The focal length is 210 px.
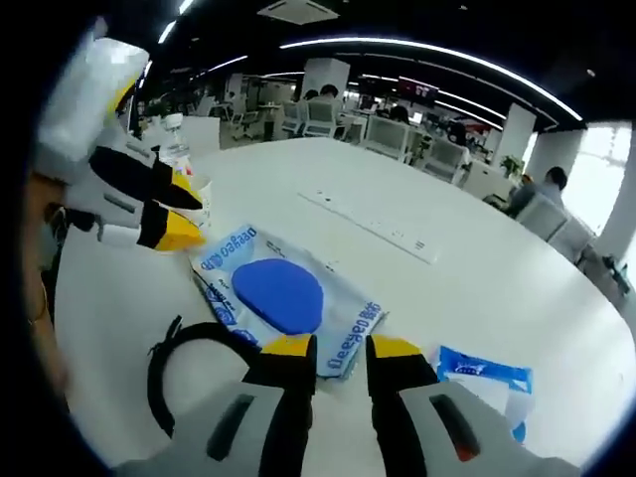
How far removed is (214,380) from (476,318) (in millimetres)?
327

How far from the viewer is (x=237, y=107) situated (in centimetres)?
370.1

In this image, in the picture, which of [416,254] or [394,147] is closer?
[416,254]

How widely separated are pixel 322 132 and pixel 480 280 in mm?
3334

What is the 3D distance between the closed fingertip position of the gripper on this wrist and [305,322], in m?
0.075

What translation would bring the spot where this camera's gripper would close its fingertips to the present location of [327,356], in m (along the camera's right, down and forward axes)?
(-0.018, 0.044, 0.038)

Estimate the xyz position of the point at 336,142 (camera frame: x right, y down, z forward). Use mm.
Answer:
(5, -484, 939)

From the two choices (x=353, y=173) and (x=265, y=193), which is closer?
(x=265, y=193)

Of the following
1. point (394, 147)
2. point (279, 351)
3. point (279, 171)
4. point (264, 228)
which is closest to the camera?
point (279, 351)

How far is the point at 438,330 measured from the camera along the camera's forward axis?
219 mm

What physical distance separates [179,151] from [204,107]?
8.408 feet

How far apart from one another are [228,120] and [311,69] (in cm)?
231.3

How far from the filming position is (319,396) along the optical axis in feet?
0.484

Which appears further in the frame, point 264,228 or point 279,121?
point 279,121

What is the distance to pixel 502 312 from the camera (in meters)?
0.252

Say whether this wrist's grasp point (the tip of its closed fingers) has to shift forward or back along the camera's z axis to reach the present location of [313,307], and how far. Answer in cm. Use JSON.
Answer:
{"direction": "forward", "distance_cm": 7.3}

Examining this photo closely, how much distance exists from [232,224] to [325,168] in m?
0.358

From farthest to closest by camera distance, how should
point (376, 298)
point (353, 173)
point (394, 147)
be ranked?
point (394, 147) > point (353, 173) > point (376, 298)

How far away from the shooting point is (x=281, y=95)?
160.52 inches

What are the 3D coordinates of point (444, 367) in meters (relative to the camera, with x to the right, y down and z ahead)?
(0.084, 0.096, 0.126)

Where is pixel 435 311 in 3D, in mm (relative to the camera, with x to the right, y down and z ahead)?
(131, 89, 243)

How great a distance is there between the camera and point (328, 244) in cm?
31.2

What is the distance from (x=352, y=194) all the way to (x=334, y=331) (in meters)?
0.346

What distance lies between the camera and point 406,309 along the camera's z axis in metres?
0.240

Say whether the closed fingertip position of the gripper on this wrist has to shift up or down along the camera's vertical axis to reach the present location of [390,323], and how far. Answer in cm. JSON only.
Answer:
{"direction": "down", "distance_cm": 3.6}

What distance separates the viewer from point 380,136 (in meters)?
2.293

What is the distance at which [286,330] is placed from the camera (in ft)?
0.593
